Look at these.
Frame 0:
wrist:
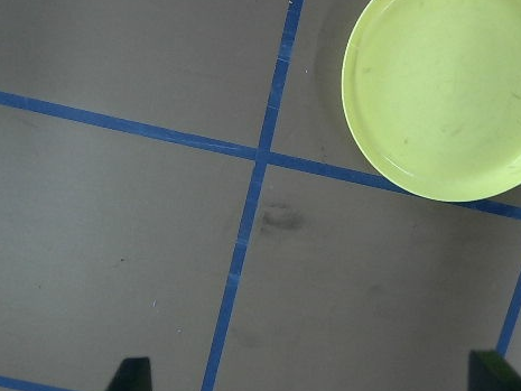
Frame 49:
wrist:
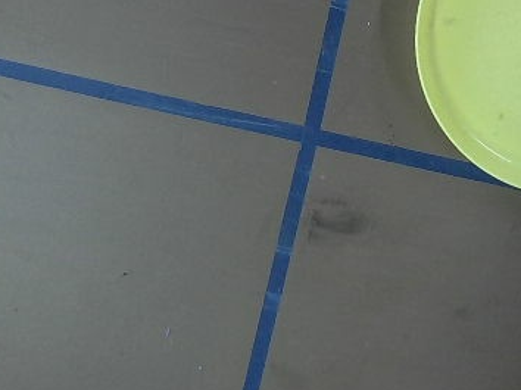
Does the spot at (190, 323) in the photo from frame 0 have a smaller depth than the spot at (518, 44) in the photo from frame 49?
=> No.
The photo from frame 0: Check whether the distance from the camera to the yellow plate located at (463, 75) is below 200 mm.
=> No.
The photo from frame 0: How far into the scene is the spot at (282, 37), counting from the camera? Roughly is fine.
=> 394 mm.
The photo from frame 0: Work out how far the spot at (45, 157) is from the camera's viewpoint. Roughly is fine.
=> 414 mm.
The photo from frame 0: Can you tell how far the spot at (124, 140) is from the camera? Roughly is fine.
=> 411 mm.
